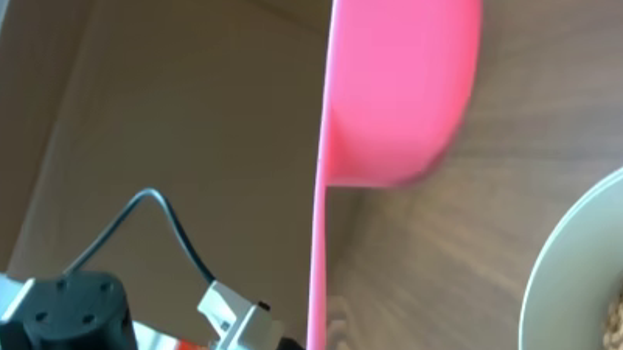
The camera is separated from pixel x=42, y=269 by 97 cm.
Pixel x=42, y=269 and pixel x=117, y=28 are 48 cm apart.
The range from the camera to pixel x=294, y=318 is 105 cm.
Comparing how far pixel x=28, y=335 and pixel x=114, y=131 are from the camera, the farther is pixel x=114, y=131.
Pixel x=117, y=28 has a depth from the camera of 94 cm.
